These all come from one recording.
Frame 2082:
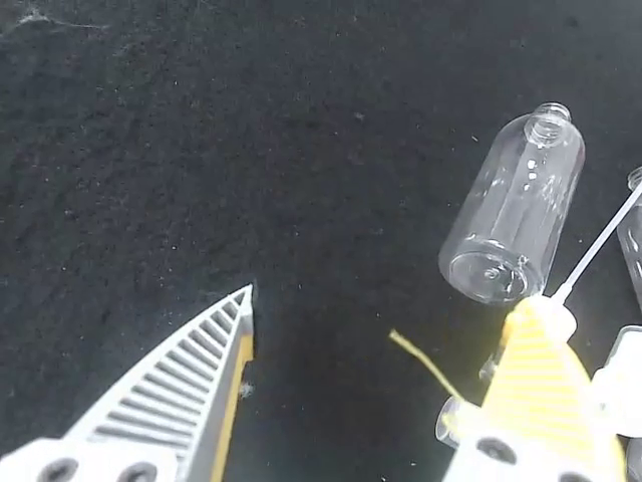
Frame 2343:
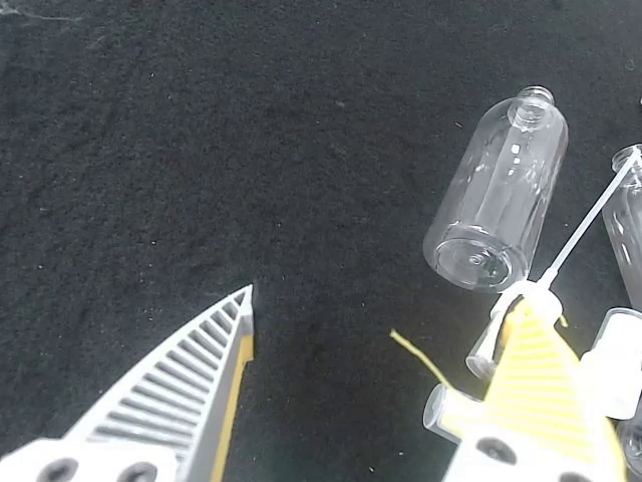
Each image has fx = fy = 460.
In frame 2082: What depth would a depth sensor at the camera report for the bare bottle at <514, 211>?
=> 7.3 in
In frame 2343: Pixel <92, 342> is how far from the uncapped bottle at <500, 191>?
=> 6.5 in
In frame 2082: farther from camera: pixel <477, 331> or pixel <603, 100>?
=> pixel <603, 100>
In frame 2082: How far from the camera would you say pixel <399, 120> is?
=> 9.8 in
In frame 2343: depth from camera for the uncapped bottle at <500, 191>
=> 7.3 in
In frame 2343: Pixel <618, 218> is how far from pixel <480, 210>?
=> 3.8 in
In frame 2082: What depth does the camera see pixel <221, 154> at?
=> 8.5 in
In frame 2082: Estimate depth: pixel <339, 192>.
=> 8.6 in
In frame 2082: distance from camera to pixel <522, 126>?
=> 8.7 in
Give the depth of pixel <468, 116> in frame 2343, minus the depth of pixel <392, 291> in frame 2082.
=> 2.3 in
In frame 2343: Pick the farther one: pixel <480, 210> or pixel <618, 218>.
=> pixel <618, 218>
